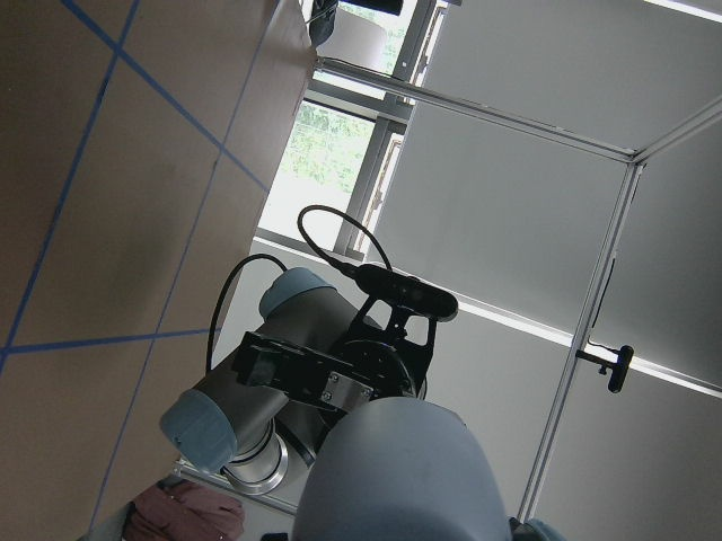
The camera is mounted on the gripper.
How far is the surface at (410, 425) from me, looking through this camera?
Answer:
Roughly 0.187 m.
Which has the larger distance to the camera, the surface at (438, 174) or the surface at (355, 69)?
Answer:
The surface at (438, 174).
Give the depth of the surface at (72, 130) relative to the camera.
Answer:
Roughly 0.629 m.
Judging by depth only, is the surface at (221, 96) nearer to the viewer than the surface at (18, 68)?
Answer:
No.
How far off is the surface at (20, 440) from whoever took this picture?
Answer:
Roughly 0.730 m.
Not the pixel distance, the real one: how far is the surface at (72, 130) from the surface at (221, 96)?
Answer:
Roughly 0.397 m.
